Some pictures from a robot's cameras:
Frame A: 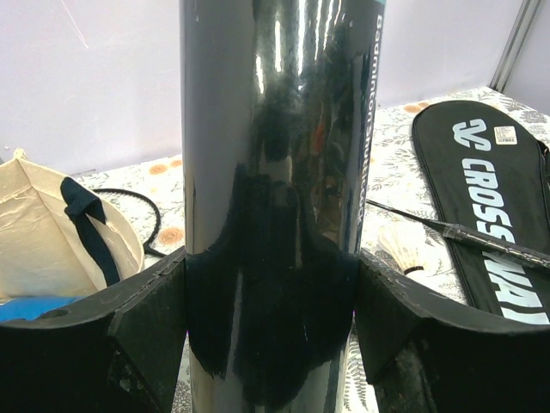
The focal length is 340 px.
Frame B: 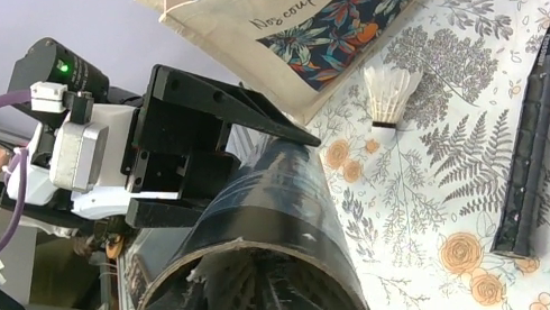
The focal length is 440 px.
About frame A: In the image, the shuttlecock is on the right.
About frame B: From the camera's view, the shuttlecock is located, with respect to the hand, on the right.
